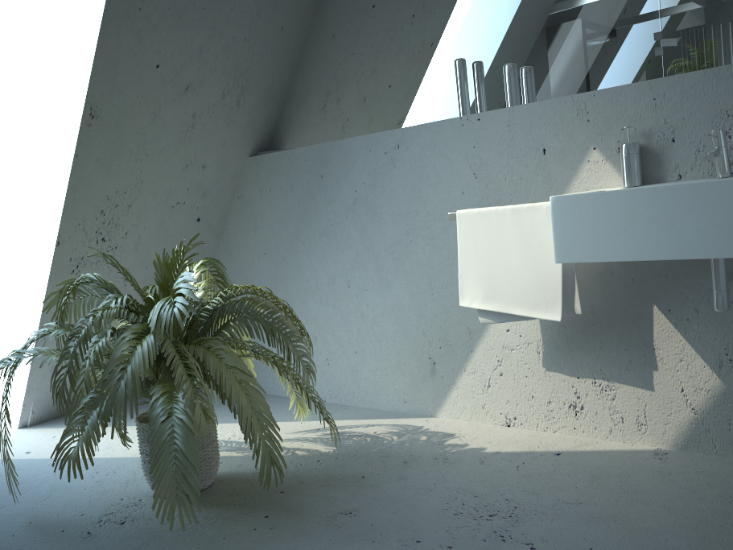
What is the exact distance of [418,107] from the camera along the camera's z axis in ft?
9.90

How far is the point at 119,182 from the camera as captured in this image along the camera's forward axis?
3.09 m

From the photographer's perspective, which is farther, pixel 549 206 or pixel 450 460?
pixel 450 460

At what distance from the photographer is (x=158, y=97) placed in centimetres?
297

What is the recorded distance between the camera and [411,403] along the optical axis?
3.13 metres

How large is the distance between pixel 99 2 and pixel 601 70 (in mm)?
1823

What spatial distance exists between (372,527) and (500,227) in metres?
1.08

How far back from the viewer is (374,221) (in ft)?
10.2

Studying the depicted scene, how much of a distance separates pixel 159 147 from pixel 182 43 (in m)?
0.48

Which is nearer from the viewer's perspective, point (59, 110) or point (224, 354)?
point (224, 354)

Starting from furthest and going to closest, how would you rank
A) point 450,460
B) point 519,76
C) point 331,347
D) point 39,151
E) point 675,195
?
point 331,347 > point 39,151 > point 519,76 > point 450,460 > point 675,195

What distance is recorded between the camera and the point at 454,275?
2886 mm

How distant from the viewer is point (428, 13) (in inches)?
115

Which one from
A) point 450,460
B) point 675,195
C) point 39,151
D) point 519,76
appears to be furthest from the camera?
point 39,151

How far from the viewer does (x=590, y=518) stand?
6.57 ft

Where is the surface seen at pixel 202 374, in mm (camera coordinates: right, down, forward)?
(-500, 304, 2168)

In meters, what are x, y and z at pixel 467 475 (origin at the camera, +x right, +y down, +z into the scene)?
(0.33, 0.67, 2.39)

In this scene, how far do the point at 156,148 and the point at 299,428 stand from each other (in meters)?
1.38

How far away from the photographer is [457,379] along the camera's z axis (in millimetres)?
2951

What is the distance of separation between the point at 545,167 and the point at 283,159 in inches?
53.2

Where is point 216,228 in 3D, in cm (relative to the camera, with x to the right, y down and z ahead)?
(-79, -24, 372)

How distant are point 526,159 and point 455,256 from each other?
0.49m

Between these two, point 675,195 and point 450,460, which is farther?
point 450,460
